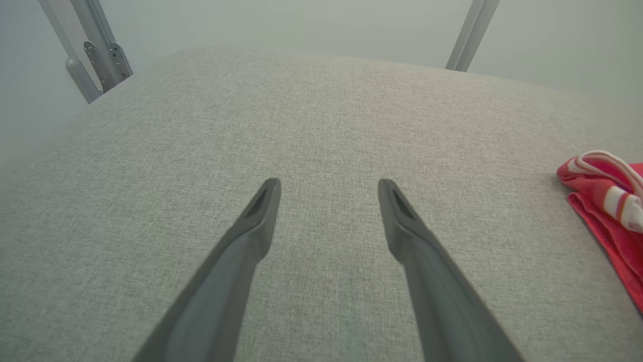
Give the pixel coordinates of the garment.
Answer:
(607, 201)

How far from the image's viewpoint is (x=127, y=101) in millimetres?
244

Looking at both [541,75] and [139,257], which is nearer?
[139,257]

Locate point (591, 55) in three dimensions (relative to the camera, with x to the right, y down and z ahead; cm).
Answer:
(75.3, -33.6, 64.1)

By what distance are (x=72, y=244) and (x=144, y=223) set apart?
0.041 meters

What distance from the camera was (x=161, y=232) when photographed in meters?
0.148

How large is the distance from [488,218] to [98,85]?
911 millimetres

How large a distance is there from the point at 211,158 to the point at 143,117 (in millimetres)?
94

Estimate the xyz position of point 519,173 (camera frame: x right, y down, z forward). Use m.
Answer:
(0.164, -0.002, 0.200)

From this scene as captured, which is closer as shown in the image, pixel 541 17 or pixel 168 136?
pixel 168 136

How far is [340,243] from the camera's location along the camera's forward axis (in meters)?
0.150

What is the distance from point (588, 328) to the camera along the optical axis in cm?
12.6

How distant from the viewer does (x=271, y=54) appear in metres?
0.331

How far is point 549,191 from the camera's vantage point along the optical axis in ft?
0.618

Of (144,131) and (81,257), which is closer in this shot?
(81,257)

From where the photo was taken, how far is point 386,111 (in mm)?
246

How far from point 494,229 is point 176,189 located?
0.713 feet

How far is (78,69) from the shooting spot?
538mm
